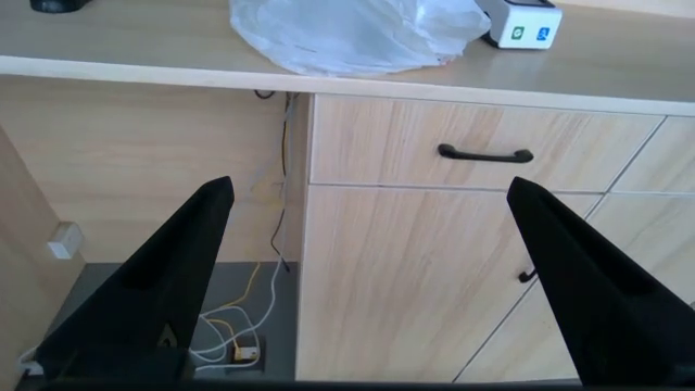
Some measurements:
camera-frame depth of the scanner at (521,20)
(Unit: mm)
about 497mm
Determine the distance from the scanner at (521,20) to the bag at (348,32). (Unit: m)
about 0.272m
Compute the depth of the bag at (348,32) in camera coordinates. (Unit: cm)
about 38.7cm
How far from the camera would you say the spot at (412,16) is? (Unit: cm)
about 37.0cm
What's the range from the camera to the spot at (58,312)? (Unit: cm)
about 118.5cm
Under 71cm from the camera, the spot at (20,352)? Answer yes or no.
no
